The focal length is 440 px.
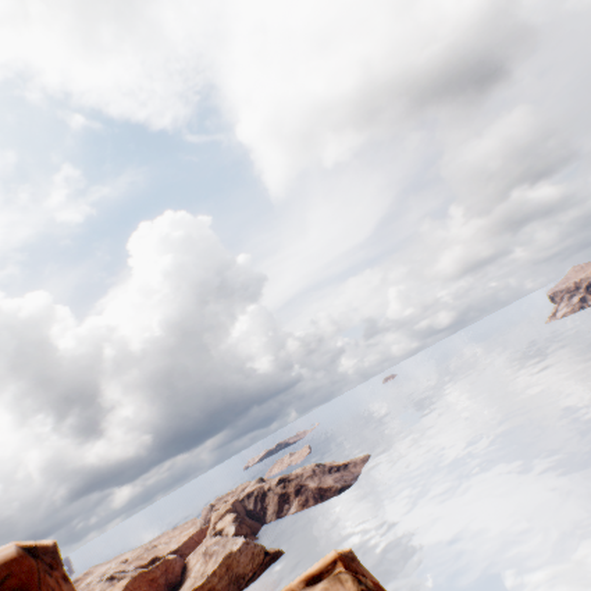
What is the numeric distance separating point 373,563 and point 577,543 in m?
29.8

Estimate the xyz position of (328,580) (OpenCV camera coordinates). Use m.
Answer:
(1.65, 14.47, 21.13)

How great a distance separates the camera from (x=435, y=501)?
7498 centimetres

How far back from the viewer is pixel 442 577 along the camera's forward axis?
170 ft

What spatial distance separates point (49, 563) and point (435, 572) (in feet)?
194

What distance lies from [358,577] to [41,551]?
1788 centimetres

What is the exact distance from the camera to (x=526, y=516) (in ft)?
183

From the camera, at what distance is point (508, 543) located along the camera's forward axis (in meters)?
52.0

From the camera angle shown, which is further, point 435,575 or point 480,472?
point 480,472

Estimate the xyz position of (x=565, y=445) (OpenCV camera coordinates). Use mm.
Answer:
(42927, 24696, 70300)

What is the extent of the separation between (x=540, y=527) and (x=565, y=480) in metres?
11.1

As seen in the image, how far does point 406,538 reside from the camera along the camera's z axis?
66741 mm

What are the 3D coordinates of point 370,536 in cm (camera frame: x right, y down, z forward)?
(1307, 4287, 7484)

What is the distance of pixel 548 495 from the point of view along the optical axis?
58.0 metres

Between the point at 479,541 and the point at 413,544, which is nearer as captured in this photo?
the point at 479,541

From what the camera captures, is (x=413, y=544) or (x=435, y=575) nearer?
(x=435, y=575)

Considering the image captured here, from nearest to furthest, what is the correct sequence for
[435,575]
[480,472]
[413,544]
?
[435,575] < [413,544] < [480,472]

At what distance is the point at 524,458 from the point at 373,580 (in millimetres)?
61485

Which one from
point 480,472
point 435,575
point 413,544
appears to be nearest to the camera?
point 435,575

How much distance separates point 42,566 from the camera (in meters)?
7.74

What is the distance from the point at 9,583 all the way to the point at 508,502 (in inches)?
2759

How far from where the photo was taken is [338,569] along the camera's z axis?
71.6 feet

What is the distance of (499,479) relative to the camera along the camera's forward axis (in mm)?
70626
